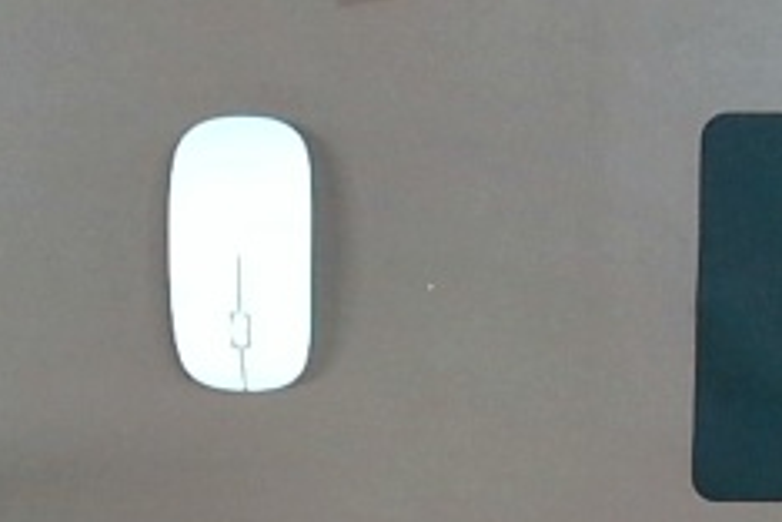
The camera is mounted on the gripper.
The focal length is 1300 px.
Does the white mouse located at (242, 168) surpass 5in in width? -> Nope
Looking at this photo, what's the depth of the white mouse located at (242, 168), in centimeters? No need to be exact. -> 52cm
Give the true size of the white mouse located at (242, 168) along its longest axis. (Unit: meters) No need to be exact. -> 0.11m
